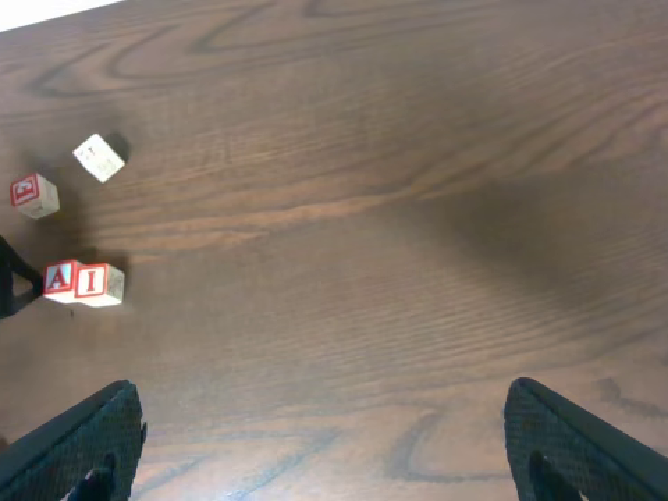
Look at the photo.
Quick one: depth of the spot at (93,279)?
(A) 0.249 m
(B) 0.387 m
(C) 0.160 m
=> (B)
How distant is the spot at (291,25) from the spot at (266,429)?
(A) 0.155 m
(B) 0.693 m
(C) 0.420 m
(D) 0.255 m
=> (C)
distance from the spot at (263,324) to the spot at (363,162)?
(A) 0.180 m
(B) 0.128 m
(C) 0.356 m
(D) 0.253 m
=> (A)
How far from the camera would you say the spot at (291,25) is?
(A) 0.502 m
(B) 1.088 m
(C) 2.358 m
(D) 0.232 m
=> (A)
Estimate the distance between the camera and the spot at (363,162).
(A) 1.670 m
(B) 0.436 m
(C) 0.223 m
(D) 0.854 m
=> (B)
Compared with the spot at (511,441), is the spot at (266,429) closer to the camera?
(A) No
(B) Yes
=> (A)
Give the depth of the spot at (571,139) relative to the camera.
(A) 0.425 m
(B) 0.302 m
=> (A)
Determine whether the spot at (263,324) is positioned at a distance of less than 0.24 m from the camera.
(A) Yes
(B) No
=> (B)
